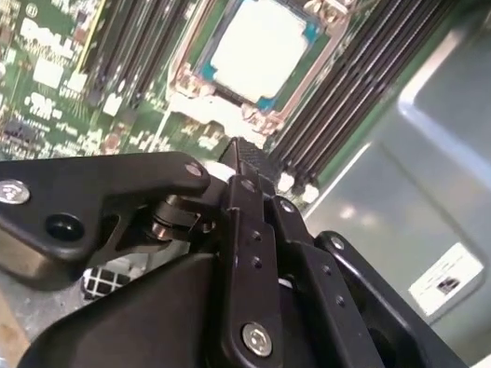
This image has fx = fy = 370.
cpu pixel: (260, 43)
